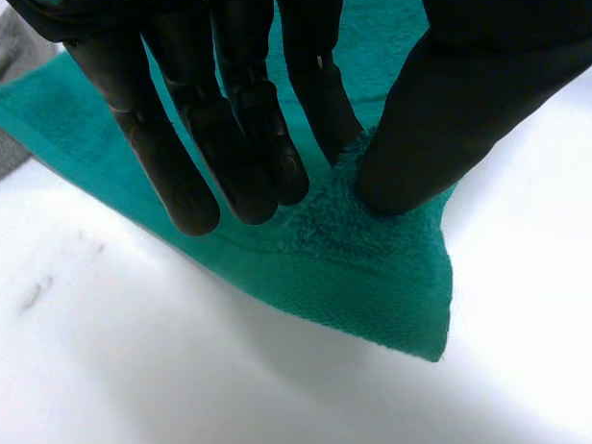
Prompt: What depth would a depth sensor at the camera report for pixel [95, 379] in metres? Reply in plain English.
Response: In camera coordinates, pixel [95, 379] has a depth of 0.197 meters.

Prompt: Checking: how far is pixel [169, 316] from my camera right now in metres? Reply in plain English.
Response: The distance between the camera and pixel [169, 316] comes out to 0.202 meters.

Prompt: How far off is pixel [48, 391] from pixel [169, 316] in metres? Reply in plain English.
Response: Straight-line distance, pixel [169, 316] to pixel [48, 391]: 0.080 meters.

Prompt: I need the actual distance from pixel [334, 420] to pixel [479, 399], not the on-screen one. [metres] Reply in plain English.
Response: The distance from pixel [334, 420] to pixel [479, 399] is 0.061 meters.

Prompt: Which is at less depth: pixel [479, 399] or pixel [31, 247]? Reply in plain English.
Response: The nearer to the camera, of pixel [479, 399] and pixel [31, 247], is pixel [479, 399].

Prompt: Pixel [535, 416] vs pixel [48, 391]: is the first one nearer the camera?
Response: Yes

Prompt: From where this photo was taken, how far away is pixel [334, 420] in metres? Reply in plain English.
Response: Looking through the camera, pixel [334, 420] is about 0.163 meters away.

